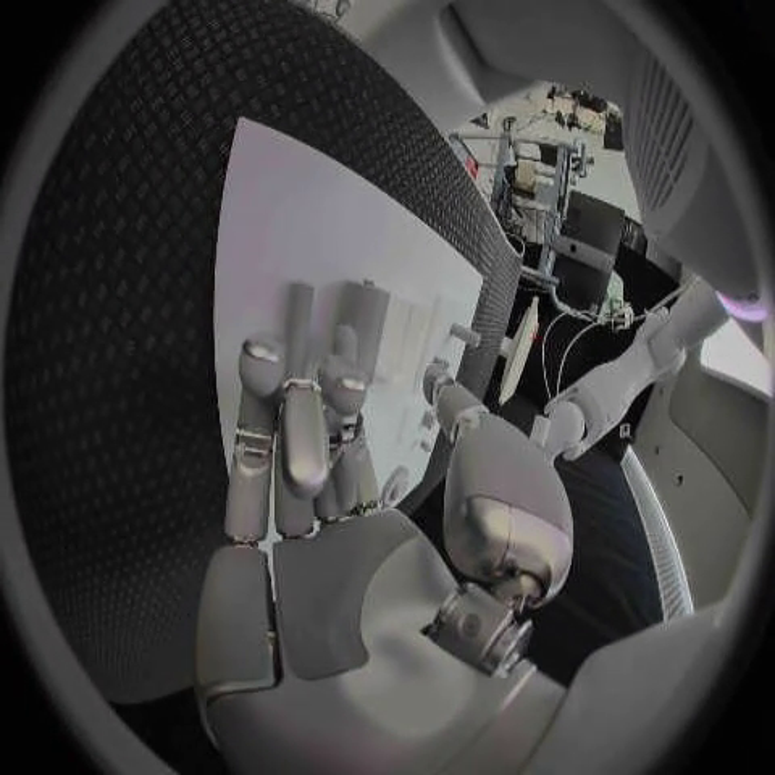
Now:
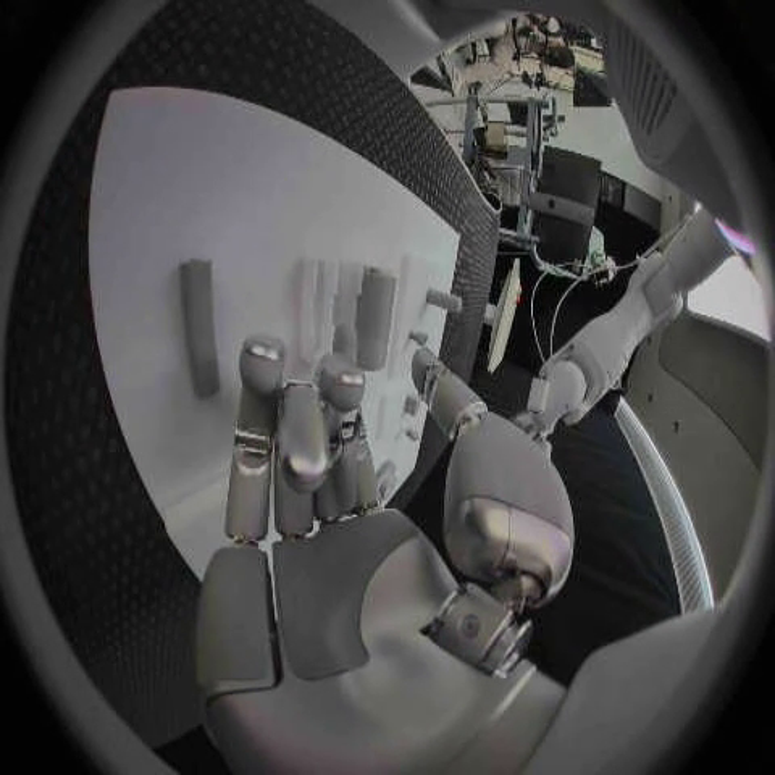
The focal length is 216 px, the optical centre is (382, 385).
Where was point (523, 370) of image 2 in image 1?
[533, 405]
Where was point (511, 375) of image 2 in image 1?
[520, 408]
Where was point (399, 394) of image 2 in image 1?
[419, 410]
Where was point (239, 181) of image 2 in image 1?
[330, 229]
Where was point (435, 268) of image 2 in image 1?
[460, 308]
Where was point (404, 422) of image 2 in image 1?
[420, 434]
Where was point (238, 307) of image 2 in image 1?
[318, 323]
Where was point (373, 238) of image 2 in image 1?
[415, 281]
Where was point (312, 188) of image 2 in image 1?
[378, 240]
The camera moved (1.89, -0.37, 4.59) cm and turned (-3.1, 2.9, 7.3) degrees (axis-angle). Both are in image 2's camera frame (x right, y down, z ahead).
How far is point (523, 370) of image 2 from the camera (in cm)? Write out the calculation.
Same point in image 1: (533, 405)
Lens distortion: too large to triangulate
Depth ~ 240.5 cm
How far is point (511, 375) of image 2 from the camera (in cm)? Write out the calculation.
Same point in image 1: (520, 408)
Lens distortion: too large to triangulate
Depth ~ 224.3 cm
